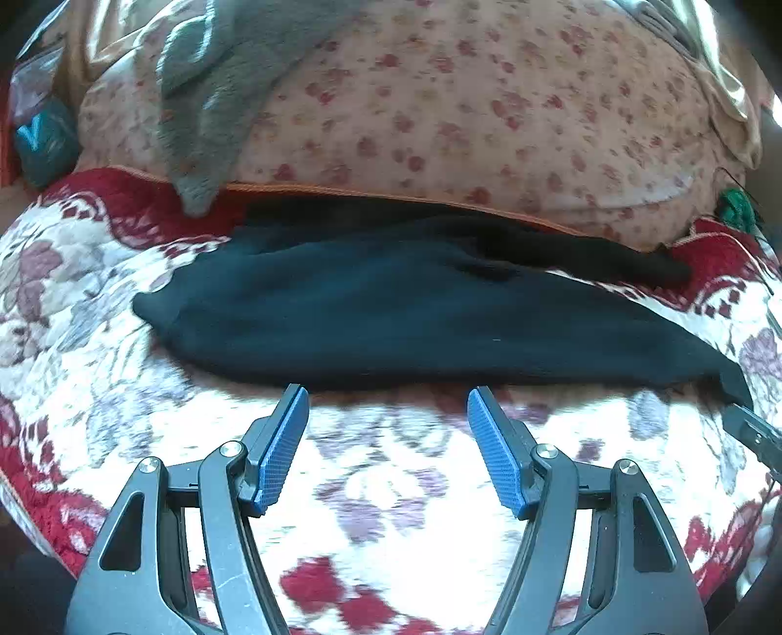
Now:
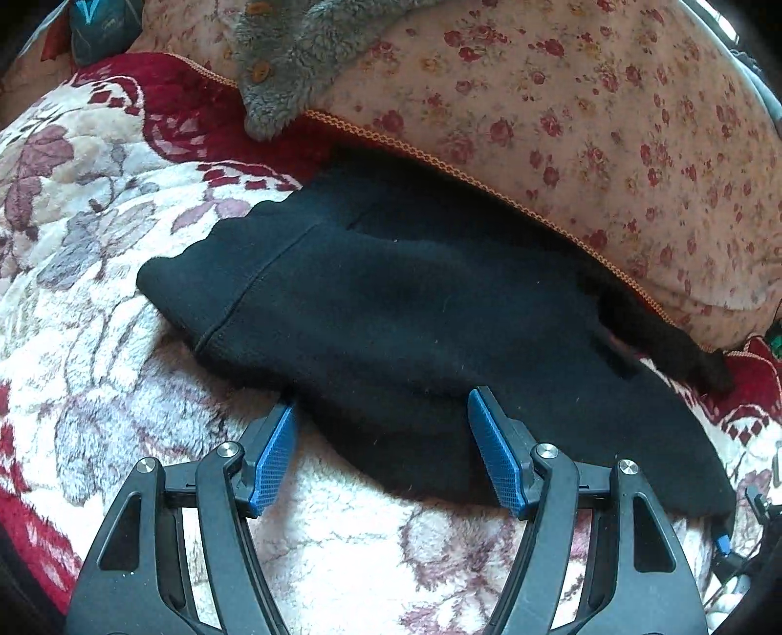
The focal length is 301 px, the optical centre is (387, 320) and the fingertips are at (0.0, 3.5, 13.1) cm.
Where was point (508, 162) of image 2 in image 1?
[378, 167]
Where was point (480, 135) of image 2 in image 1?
[350, 156]
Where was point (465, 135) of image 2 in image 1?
[339, 161]
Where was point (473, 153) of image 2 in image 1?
[349, 172]
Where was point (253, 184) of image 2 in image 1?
[199, 249]
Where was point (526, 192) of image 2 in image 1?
[400, 184]
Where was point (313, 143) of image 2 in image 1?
[235, 208]
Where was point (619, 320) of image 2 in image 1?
[510, 249]
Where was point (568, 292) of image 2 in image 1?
[438, 243]
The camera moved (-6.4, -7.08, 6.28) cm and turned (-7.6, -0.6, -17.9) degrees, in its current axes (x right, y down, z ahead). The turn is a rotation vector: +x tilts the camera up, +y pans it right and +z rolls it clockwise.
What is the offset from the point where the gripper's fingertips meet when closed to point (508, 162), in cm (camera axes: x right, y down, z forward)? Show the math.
In image 1: (378, 167)
Lens distortion: too large to triangulate
Depth ≈ 25.8 cm
Right of the camera ≈ 12.3 cm
Down from the camera ≈ -16.0 cm
From the fingertips = (right, down, depth) - fingertips = (12.3, -16.0, 25.8) - (0.0, 3.5, 13.1) = (12.3, -19.5, 12.7) cm
Between the fingers? no
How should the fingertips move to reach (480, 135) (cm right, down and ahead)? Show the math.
In image 1: (350, 156)
Lens distortion: too large to triangulate
Depth ≈ 25.1 cm
Right of the camera ≈ 9.4 cm
Down from the camera ≈ -18.6 cm
From the fingertips = (right, down, depth) - fingertips = (9.4, -18.6, 25.1) - (0.0, 3.5, 13.1) = (9.4, -22.1, 12.0) cm
Between the fingers? no
